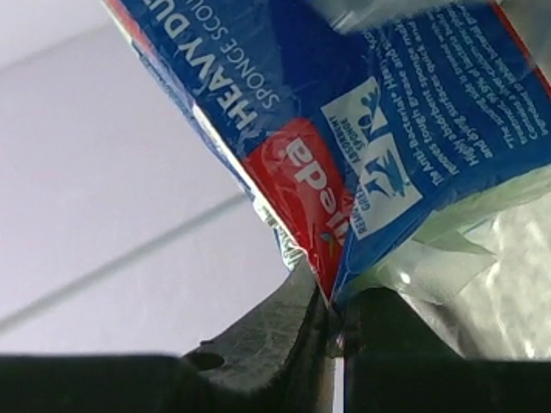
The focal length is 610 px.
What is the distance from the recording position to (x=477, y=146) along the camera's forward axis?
11.0 cm

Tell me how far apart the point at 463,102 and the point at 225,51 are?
4.6cm

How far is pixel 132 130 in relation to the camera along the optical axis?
0.71 m

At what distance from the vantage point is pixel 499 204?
4.70 inches

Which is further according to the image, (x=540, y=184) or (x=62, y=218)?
(x=62, y=218)

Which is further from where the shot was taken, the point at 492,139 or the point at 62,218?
the point at 62,218

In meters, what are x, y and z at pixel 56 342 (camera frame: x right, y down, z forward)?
(-0.230, 0.144, 0.694)

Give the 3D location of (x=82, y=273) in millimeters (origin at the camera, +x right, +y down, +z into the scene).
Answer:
(-206, 71, 701)

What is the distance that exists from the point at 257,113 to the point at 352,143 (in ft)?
0.06

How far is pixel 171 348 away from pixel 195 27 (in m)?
0.62

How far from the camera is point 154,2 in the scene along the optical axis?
117 mm

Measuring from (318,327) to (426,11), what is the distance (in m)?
0.07

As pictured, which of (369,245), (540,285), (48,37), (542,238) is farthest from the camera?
(48,37)

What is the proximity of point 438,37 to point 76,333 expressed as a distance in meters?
0.65

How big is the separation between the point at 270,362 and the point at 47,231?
2.203 ft

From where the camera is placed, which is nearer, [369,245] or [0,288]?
[369,245]

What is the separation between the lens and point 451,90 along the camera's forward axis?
4.40 inches

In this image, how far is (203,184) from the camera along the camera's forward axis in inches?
28.25

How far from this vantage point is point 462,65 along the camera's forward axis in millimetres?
113

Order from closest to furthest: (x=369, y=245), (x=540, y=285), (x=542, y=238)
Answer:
(x=369, y=245)
(x=542, y=238)
(x=540, y=285)

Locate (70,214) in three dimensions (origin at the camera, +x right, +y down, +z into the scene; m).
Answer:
(-0.221, 0.007, 0.704)

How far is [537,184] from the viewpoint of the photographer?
0.12 meters

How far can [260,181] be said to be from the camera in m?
0.11
